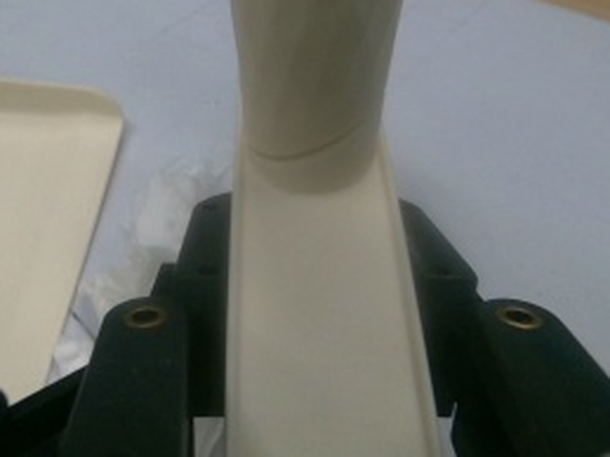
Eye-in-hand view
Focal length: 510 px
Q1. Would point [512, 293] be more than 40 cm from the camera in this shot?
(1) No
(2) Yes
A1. 1

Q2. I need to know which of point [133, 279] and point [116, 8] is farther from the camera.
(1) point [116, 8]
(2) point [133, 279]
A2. 1

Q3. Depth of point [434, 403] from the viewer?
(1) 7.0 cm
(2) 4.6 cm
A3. 1

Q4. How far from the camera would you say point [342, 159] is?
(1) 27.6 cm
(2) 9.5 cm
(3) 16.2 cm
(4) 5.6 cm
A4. 2

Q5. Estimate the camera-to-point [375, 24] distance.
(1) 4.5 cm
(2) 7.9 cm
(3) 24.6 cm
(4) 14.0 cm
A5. 2

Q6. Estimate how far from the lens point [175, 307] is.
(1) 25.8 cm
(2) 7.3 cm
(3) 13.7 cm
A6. 2

